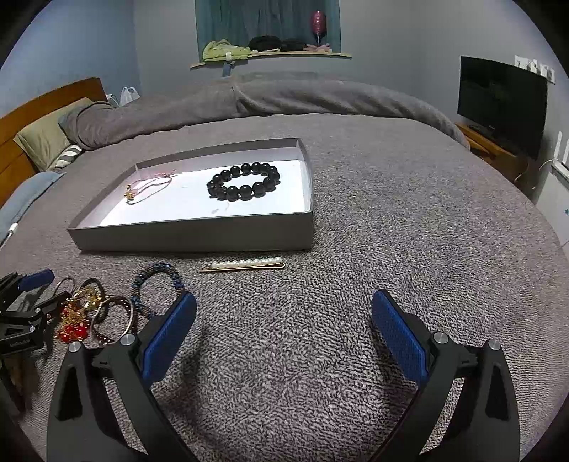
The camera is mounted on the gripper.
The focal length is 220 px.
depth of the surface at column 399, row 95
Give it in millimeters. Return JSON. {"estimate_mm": 549}
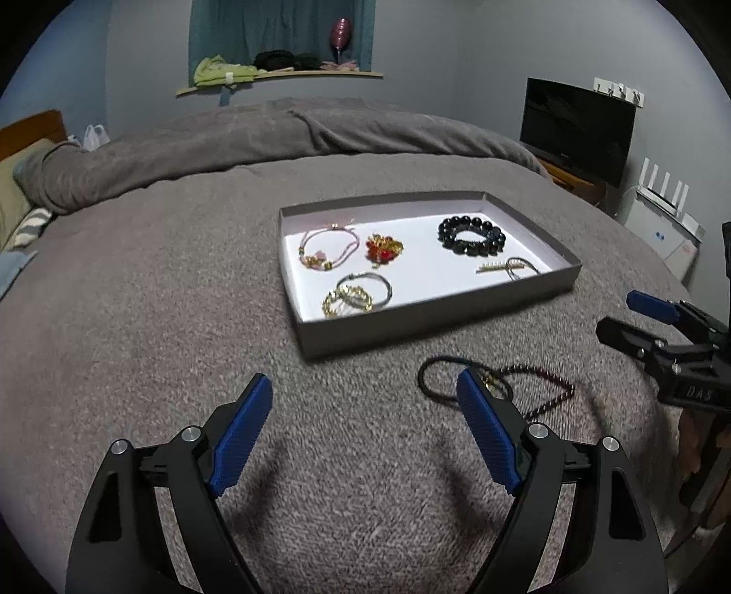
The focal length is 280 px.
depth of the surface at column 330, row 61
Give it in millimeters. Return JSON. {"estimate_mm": 1865}
